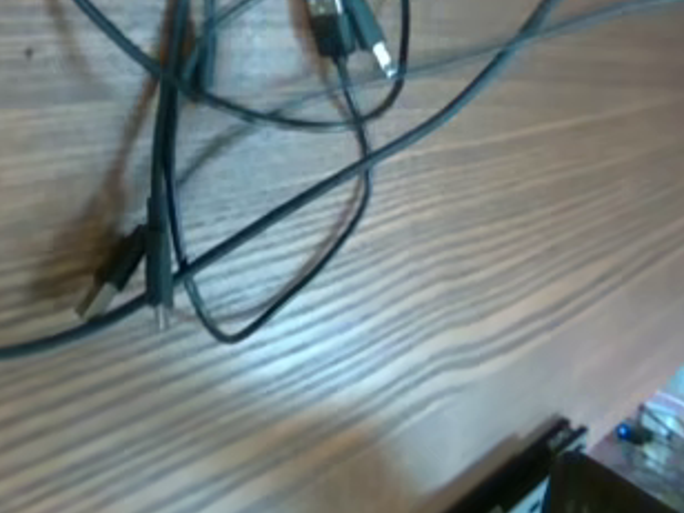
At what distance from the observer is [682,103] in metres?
0.562

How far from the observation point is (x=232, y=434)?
0.943ft

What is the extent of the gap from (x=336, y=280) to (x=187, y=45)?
0.126 m

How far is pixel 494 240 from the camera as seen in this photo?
0.403m

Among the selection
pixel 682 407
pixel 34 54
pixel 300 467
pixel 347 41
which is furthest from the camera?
pixel 682 407

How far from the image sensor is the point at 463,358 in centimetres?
41.1

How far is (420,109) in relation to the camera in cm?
32.5

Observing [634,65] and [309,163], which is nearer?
[309,163]

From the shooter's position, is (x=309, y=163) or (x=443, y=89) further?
(x=443, y=89)

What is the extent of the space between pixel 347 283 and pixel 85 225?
13.2cm

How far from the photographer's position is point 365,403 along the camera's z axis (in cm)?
35.1

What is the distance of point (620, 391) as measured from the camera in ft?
2.039

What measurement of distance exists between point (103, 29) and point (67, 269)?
7.3cm

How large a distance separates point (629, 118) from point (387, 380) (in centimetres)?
26.5

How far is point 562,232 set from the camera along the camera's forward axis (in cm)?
46.4

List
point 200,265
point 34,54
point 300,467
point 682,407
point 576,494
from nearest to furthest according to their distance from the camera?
point 576,494, point 34,54, point 200,265, point 300,467, point 682,407

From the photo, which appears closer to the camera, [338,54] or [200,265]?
[200,265]

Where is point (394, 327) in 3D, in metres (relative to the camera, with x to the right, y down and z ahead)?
(0.024, 0.034, 0.353)

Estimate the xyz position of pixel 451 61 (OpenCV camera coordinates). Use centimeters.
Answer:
(4.9, -9.0, 33.3)

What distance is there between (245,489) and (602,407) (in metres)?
0.385

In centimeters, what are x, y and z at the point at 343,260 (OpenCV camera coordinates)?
(-0.1, 0.2, 31.1)

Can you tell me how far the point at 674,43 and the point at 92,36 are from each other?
1.468ft

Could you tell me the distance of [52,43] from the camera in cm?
19.2
